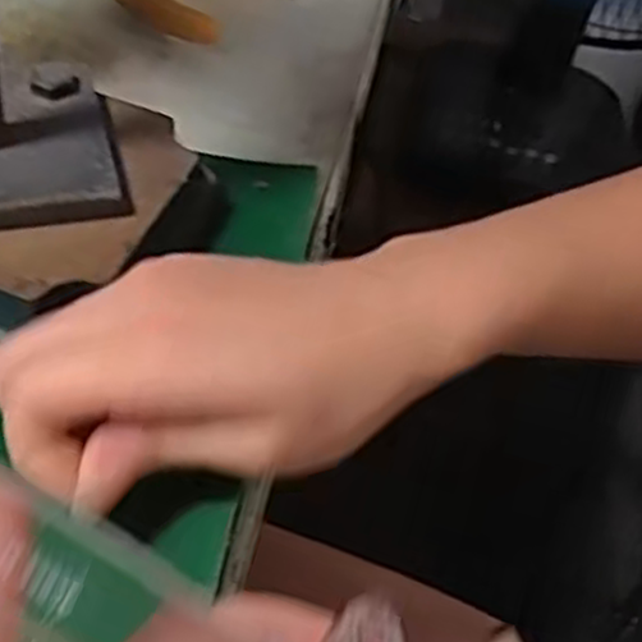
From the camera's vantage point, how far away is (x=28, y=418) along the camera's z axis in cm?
25.3

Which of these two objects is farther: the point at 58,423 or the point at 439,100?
the point at 439,100

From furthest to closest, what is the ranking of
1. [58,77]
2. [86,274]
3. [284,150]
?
1. [284,150]
2. [58,77]
3. [86,274]

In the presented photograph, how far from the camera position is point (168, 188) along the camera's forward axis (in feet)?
1.10

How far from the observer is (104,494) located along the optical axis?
258 millimetres

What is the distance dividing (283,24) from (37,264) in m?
0.23

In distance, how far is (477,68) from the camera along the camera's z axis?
1.02 m

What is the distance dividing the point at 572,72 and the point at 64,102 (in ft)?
2.54

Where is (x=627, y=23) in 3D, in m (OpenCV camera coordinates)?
(0.241, -0.237, 0.783)

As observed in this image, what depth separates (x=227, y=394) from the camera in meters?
0.25

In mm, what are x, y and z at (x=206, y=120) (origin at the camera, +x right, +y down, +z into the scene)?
(-50, -88, 410)

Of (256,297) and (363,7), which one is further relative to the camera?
(363,7)

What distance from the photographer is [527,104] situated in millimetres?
1021

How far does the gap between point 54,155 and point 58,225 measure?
0.095 feet

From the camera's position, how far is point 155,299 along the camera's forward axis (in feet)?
0.86

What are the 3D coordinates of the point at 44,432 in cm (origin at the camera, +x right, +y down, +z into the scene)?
(-7.6, 3.1, 25.4)

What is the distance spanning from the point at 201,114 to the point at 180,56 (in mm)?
47

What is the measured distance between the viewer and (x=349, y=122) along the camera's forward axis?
0.44 m

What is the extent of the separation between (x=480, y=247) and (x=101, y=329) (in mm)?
127

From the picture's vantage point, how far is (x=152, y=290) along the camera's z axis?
266mm

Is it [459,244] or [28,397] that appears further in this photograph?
[459,244]

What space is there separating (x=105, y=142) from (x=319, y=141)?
114 mm

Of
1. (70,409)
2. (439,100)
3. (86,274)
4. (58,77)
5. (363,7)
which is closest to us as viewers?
(70,409)
